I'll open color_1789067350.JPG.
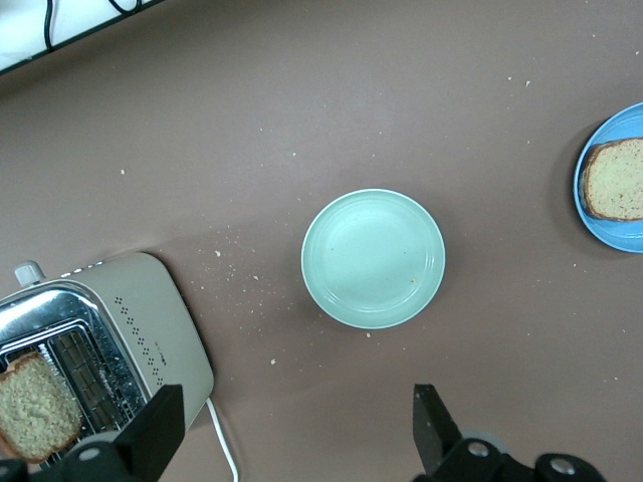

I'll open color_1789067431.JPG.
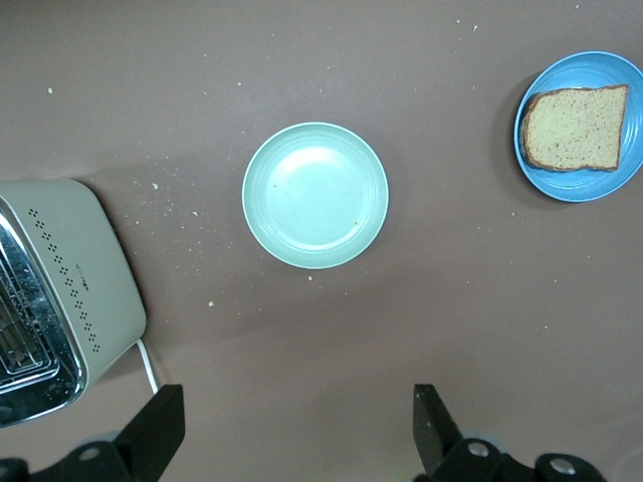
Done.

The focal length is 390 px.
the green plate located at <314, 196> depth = 54.6 centimeters.
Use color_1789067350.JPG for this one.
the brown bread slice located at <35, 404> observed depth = 40.7 centimeters.
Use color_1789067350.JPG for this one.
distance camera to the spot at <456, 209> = 54.5 centimeters.
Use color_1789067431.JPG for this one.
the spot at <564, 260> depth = 58.6 centimeters.
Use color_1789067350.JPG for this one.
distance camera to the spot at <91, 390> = 42.6 centimeters.
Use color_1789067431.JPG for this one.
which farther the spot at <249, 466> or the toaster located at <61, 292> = The spot at <249, 466>.
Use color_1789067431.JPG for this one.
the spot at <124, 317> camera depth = 49.6 centimeters.
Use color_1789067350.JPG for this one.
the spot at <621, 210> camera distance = 51.5 centimeters.
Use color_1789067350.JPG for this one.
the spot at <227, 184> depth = 55.0 centimeters.
